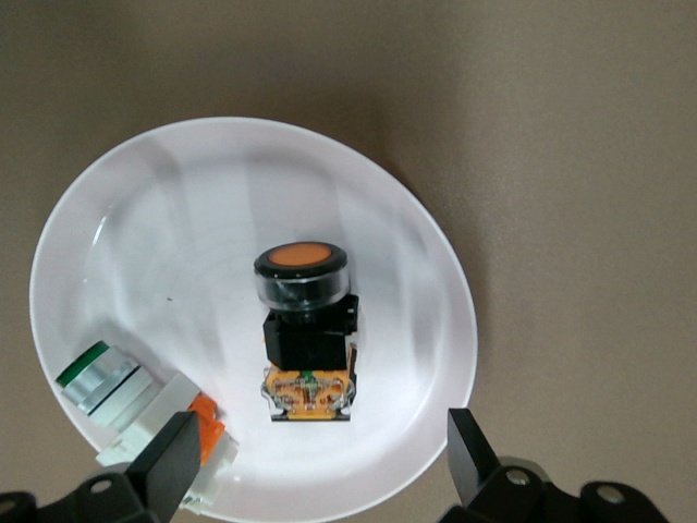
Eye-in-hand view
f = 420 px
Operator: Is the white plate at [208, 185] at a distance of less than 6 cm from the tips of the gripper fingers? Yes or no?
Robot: no
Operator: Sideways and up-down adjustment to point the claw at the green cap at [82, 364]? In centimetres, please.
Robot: left 10.1 cm; up 1.6 cm
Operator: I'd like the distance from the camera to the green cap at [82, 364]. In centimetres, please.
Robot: 17.4 cm
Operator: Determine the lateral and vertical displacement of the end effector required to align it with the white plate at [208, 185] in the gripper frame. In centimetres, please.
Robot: left 4.5 cm; up 8.9 cm
